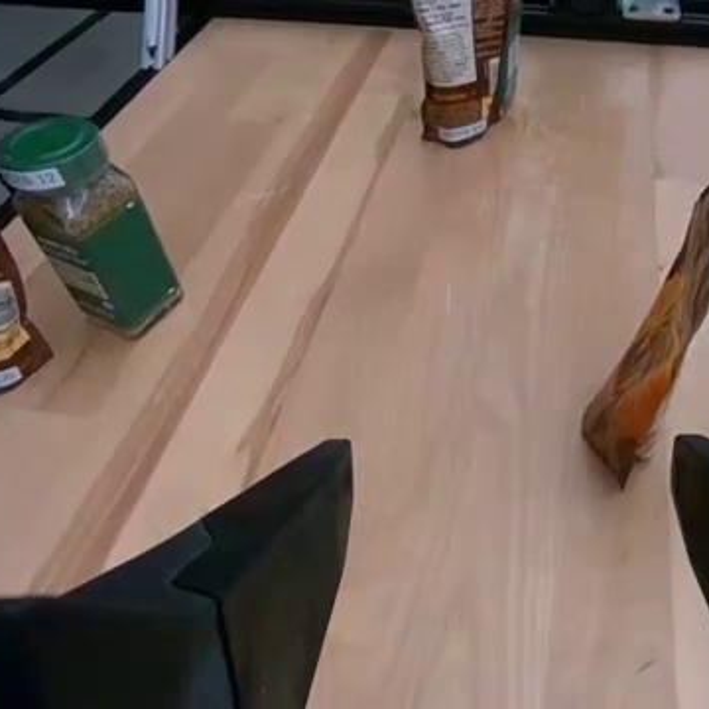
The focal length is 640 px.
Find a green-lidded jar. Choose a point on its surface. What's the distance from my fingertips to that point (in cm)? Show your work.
Where the fingertips would meet: pixel (510, 466), depth ≈ 10.9 cm
Green-lidded jar: pixel (75, 195), depth ≈ 28.6 cm
Forward = object depth - fingertip depth = 28.6 - 10.9 = 17.7 cm
Right of the fingertips ≈ -17.9 cm
Down from the fingertips ≈ -9.1 cm
Total distance = sqrt(forward^2 + right^2 + down^2) = sqrt(17.7^2 + (-17.9)^2 + (-9.1)^2) = 26.8 cm
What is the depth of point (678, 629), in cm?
24.5
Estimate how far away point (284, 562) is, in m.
0.07
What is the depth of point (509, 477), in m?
0.29
